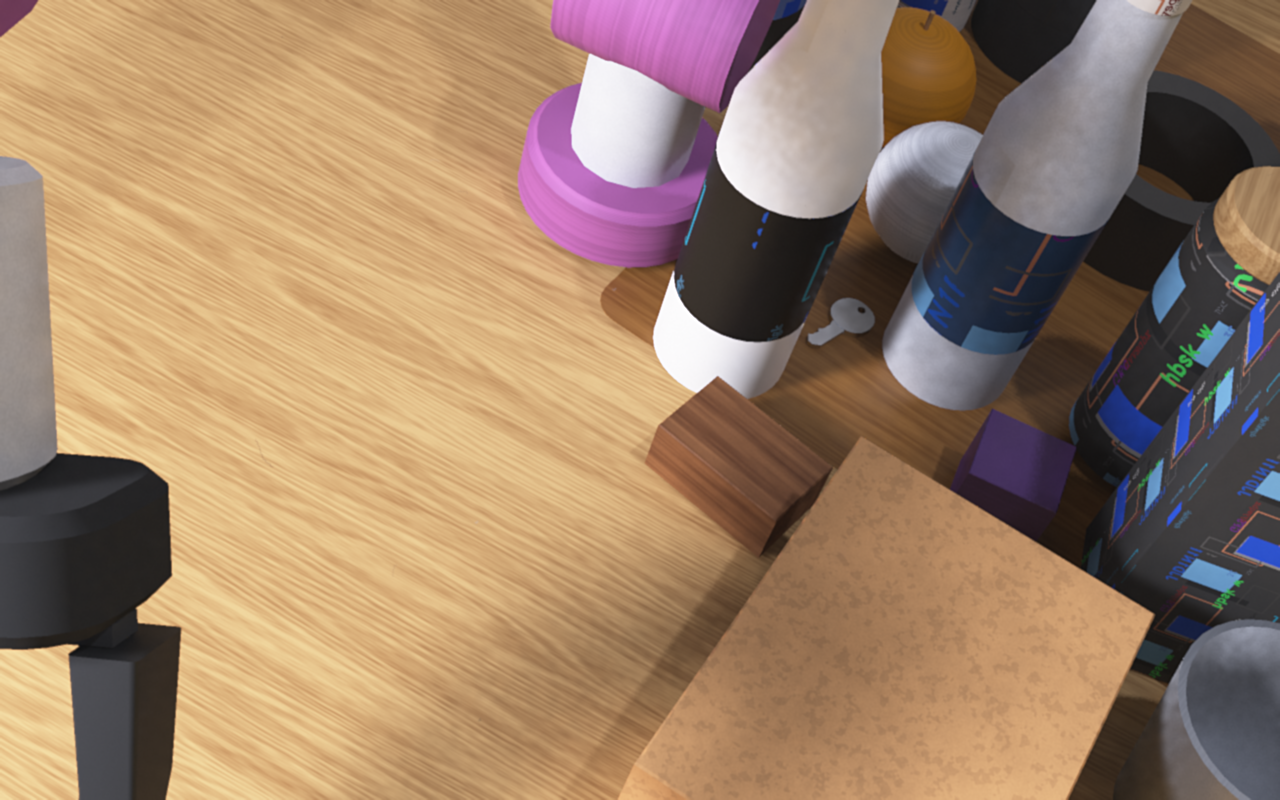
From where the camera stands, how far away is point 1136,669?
68.9cm

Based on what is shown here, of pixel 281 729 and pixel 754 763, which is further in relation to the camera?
pixel 281 729

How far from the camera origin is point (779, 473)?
0.68 m

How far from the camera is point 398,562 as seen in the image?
65.1 centimetres

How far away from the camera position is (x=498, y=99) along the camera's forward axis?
81.9 cm

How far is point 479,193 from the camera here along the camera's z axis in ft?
2.55

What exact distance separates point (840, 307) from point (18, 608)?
48.6 centimetres

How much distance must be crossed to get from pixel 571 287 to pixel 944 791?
0.30m

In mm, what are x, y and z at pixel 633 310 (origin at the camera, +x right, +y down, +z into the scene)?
(-3, -40, 754)

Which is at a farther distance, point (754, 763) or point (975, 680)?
point (975, 680)

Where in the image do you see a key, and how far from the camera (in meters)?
[844,322], 0.772 meters

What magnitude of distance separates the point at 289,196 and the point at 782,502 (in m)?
0.26

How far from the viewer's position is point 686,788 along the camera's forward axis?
529 mm

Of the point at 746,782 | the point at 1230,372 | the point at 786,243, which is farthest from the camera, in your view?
the point at 786,243

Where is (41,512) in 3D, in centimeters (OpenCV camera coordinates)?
(-12.5, 2.4, 35.6)

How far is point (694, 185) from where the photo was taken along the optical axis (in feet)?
2.49

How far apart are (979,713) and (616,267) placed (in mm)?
287

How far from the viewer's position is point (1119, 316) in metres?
0.82
